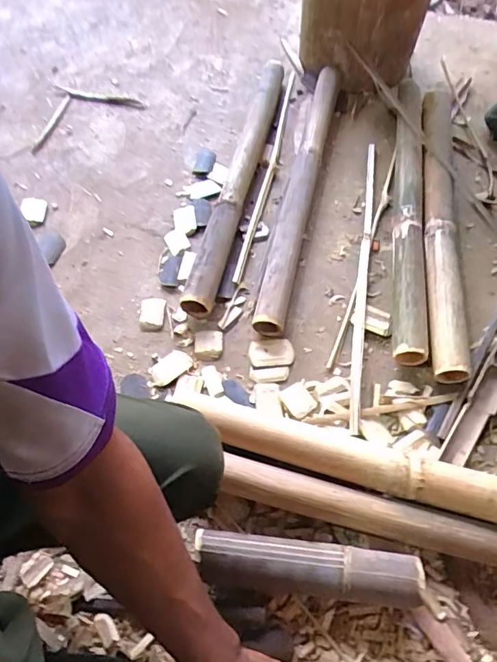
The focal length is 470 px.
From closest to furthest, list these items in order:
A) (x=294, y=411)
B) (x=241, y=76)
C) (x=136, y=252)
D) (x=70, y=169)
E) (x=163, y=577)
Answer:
(x=163, y=577) → (x=294, y=411) → (x=136, y=252) → (x=70, y=169) → (x=241, y=76)

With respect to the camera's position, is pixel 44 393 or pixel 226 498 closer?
pixel 44 393

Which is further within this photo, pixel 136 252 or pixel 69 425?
pixel 136 252

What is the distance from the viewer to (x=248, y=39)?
44.67 inches

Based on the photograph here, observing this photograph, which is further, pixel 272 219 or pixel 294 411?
pixel 272 219

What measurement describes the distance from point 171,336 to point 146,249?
0.18 m

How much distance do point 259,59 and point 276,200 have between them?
1.320 feet

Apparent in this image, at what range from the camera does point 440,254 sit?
2.516 feet

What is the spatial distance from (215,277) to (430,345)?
0.35m

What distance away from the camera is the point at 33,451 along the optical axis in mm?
288

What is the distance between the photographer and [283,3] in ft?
3.83

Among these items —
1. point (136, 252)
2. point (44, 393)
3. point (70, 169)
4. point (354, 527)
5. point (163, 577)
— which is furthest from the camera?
point (70, 169)

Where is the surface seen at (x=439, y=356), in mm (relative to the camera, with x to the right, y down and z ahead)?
(273, 37, 671)

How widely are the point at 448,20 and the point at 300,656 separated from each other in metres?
1.42

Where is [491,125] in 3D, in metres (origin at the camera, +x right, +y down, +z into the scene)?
(0.489, -0.414, 0.944)

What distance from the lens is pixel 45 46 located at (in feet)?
3.62

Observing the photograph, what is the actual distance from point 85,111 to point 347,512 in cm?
94.6

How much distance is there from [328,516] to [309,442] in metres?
0.09

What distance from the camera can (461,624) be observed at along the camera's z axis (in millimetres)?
551

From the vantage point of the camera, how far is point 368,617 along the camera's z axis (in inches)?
21.96

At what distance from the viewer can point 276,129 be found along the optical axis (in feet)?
3.20

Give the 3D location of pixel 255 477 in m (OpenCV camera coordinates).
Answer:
(0.008, 0.182, 0.584)

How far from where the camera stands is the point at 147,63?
3.516ft
